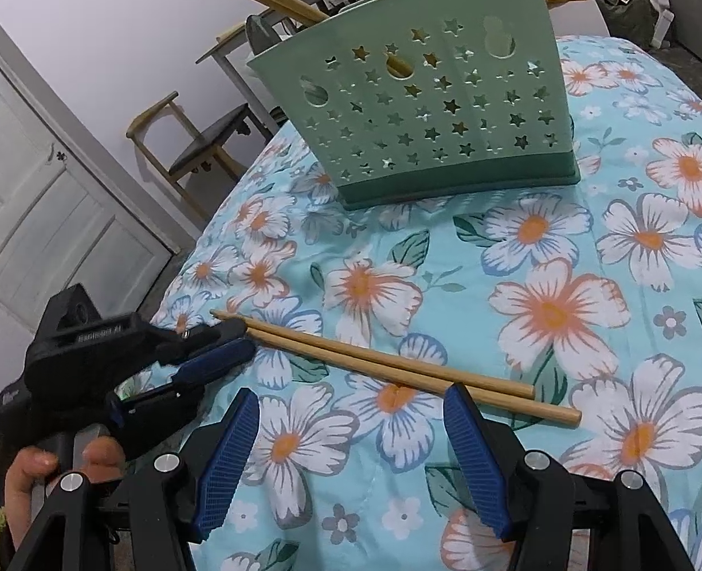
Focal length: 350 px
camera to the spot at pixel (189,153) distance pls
I'd say 132.4 cm.
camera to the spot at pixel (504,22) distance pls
I'd say 12.9 cm.
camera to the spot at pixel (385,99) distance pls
I'd say 19.5 cm.
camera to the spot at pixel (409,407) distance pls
I'd say 14.9 cm.
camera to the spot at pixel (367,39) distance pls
I'd say 16.1 cm.
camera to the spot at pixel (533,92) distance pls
I'd say 15.7 cm.
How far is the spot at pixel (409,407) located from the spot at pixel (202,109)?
Looks like 194.3 cm.
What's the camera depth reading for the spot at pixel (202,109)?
Its depth is about 160.0 cm.
